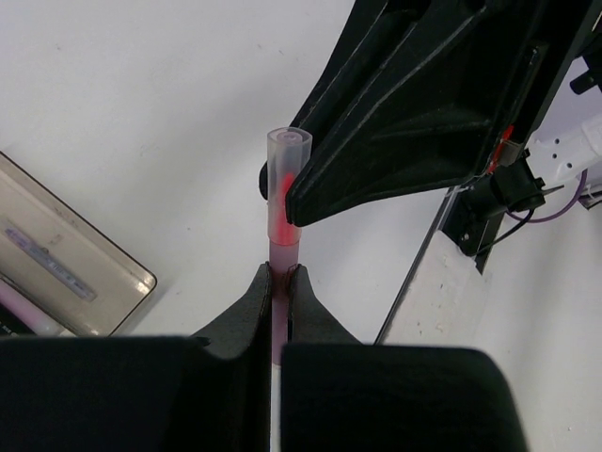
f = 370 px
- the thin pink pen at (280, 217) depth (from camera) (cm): 12.4
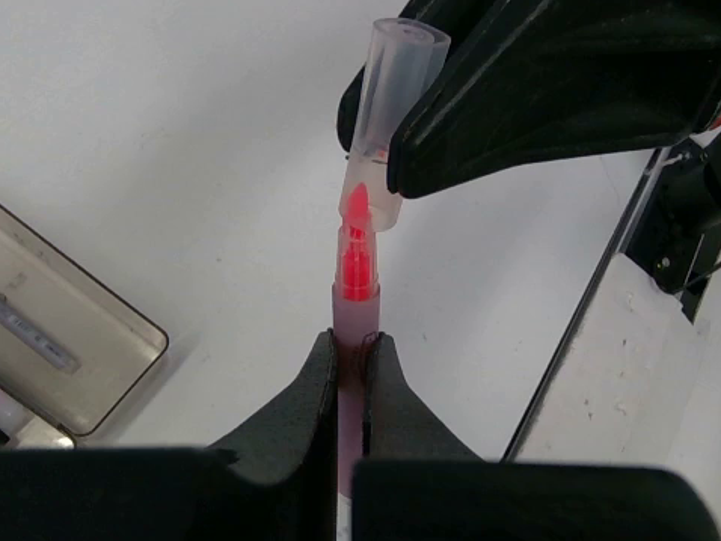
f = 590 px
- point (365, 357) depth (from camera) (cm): 13.0
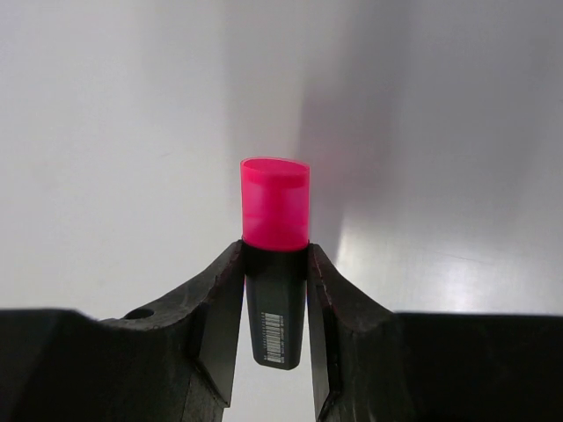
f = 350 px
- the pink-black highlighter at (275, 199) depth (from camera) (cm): 12.4
